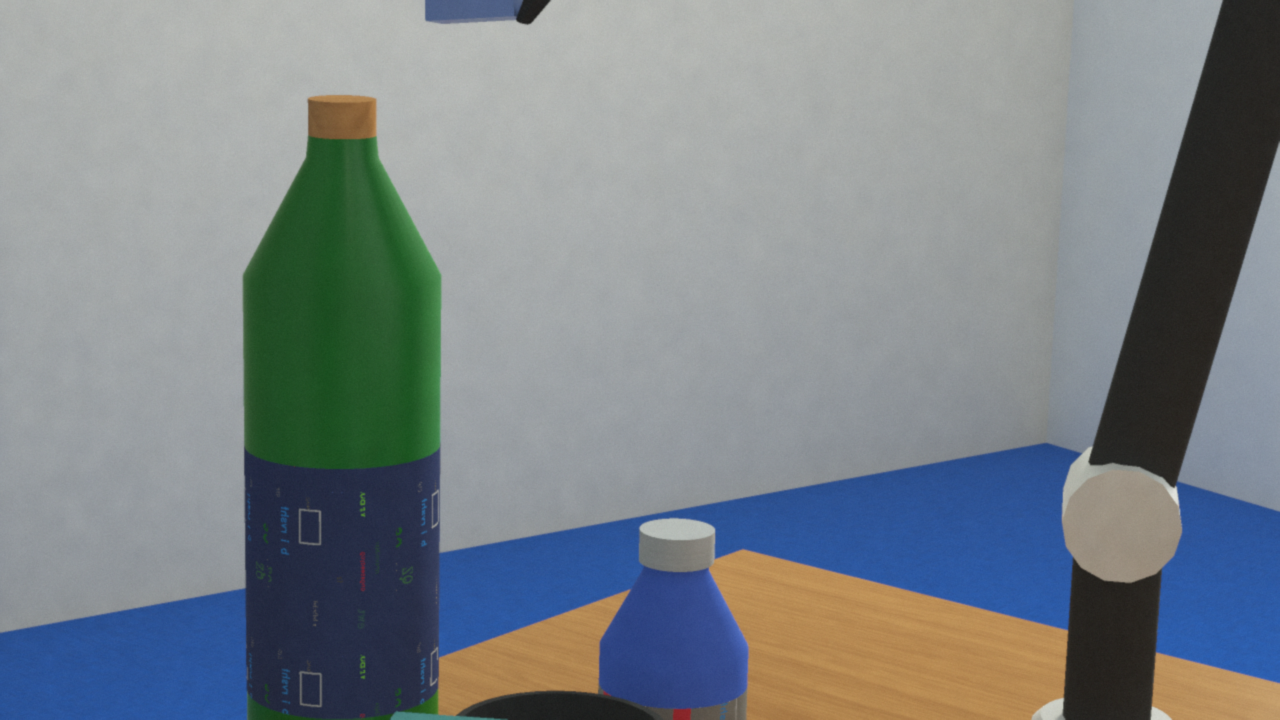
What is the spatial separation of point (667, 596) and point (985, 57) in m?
4.29

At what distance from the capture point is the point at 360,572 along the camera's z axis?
1066 mm

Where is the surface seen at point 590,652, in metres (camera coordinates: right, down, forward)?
(-0.026, 0.156, 1.295)

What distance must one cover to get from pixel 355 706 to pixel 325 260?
0.20 meters

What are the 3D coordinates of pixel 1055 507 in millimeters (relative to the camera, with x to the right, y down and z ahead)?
(845, 300, 4935)

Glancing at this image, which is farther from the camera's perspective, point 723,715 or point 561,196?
point 561,196

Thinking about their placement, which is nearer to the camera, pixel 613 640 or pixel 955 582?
pixel 613 640

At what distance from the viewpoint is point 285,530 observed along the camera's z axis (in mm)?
1065

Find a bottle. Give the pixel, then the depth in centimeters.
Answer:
[342, 440], 105.2 centimeters

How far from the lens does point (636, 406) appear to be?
4.74 m

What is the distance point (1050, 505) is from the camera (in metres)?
4.95

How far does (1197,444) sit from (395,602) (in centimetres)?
422.7

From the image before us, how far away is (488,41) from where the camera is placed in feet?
14.36

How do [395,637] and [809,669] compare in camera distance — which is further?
[809,669]

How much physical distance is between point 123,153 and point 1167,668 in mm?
2972

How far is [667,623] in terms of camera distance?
0.95 metres

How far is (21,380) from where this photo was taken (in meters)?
3.96

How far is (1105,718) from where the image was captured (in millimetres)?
1098
